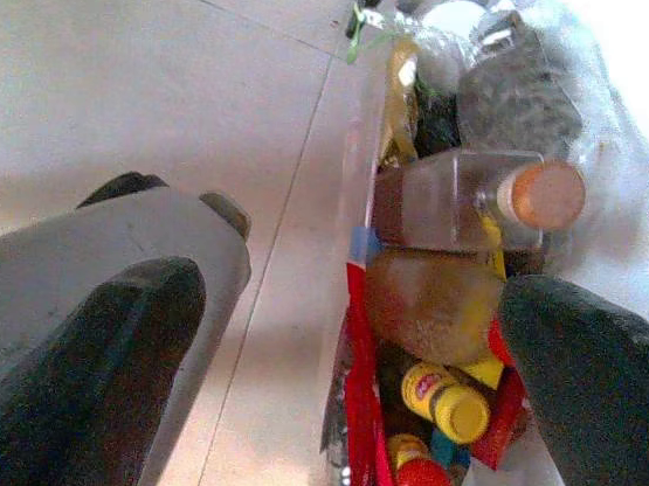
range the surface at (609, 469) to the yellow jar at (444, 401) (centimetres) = 23
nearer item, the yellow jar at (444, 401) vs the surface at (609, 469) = surface at (609, 469)
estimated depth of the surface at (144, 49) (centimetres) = 54
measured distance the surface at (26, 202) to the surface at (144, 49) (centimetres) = 22
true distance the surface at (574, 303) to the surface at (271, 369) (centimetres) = 56
